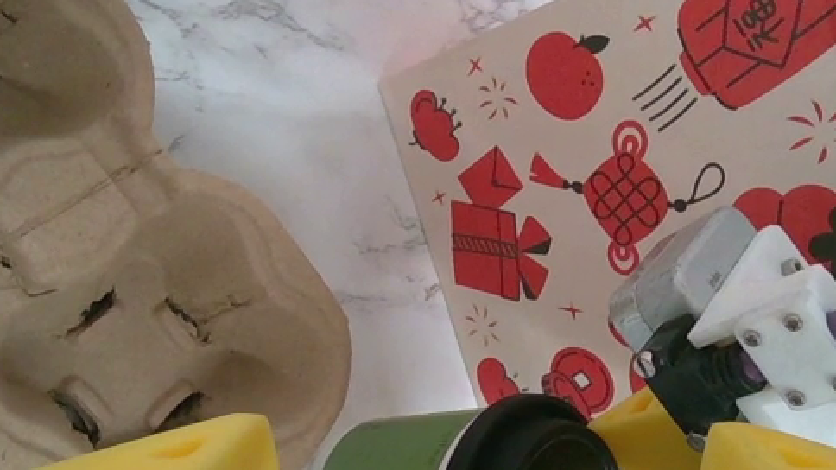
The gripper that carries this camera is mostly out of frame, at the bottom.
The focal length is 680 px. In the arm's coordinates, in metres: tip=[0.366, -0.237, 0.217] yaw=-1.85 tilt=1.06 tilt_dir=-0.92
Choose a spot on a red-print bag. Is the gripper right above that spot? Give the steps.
Red-print bag: at (660, 90)
Where the gripper would land: (91, 429)
Error right in the image ~ 0.145 m
Error up in the image ~ 0.129 m
Image right, in the arm's axes = (cos(yaw), sin(yaw)) = (cos(-1.85), sin(-1.85)) = (-0.276, -0.961)
Image up, in the arm's axes = (-sin(yaw), cos(yaw)) = (0.961, -0.276)
Move = error right * image right + error up * image up = 0.145 * (-0.276, -0.961) + 0.129 * (0.961, -0.276) = (0.084, -0.175) m
Goal = tip + move = (0.366, -0.237) + (0.084, -0.175) = (0.450, -0.412) m
Length of the move = sqrt(0.084**2 + (-0.175)**2) = 0.194 m
Lined up (within 0.02 m)? 0.194 >= 0.02, so no
